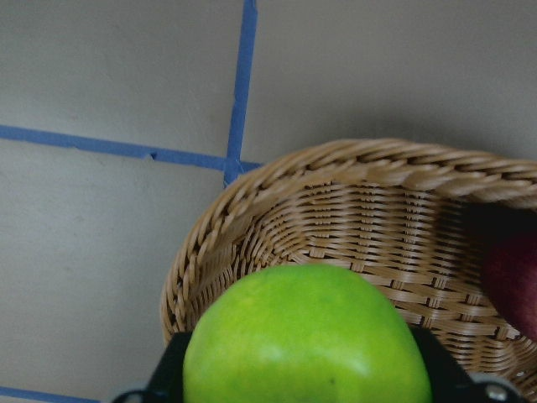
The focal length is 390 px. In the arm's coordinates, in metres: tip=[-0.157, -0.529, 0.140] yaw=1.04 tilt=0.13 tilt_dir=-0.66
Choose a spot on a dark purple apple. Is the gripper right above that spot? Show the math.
Dark purple apple: at (509, 268)
Spot straight below the gripper: (298, 342)
Offset right in the image ≈ 0.141 m
Offset up in the image ≈ -0.009 m, ignoring height (the point only appears above the landing spot because of the viewpoint)
Image right, in the arm's axes = (cos(yaw), sin(yaw)) = (cos(1.04), sin(1.04)) = (0.506, 0.862)
Image up, in the arm's axes = (-sin(yaw), cos(yaw)) = (-0.862, 0.506)
Move = offset right × image right + offset up × image up = 0.141 × (0.506, 0.862) + (-0.009) × (-0.862, 0.506) = (0.079, 0.117) m
New position = tip + move = (-0.157, -0.529) + (0.079, 0.117) = (-0.078, -0.412) m
Distance to move = √(0.079² + 0.117²) = 0.141 m
Lined up (within 0.02 m)? 0.141 ≥ 0.02, so no
